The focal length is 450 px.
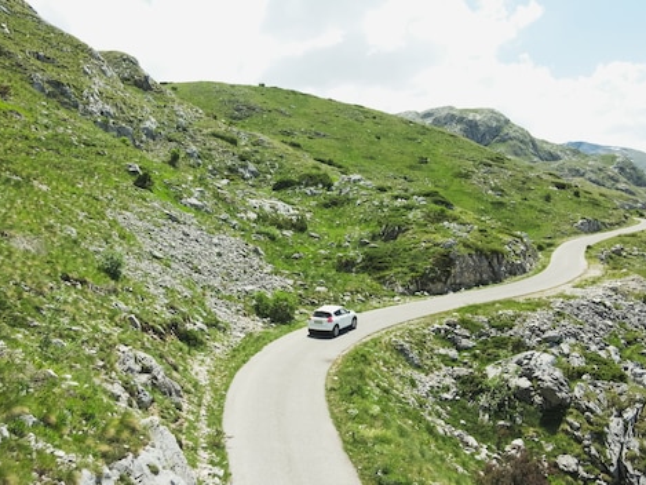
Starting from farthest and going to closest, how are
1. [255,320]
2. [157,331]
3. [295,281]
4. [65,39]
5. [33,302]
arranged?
[65,39] → [295,281] → [255,320] → [157,331] → [33,302]

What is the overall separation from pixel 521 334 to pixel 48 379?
109 feet

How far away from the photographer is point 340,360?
92.1ft

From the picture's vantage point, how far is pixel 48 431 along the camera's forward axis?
38.0 feet

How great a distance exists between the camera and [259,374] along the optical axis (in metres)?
25.0

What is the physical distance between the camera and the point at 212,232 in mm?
44742

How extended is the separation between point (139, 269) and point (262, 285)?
1281cm

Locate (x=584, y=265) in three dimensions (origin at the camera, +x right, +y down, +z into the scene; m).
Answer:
(35.50, 3.10, 64.37)

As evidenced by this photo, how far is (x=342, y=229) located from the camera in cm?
6001

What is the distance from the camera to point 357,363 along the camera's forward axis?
27428 mm

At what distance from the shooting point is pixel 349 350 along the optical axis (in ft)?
97.7

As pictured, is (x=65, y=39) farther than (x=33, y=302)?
Yes

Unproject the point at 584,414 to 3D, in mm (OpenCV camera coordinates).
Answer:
(15086, 9931, 27356)

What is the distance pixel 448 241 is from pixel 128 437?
4479 cm

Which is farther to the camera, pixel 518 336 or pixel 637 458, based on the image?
pixel 518 336

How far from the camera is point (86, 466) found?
11.2 meters

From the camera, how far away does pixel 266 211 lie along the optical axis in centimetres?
5749

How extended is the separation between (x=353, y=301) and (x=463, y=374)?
1461 cm

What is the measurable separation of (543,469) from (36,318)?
2443cm

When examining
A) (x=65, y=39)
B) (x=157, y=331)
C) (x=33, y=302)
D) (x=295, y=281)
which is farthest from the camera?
(x=65, y=39)

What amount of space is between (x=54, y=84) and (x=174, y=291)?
43.8 m

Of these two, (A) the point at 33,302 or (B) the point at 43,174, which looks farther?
(B) the point at 43,174

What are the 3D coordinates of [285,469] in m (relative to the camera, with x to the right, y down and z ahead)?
(-1.35, 8.10, 16.18)
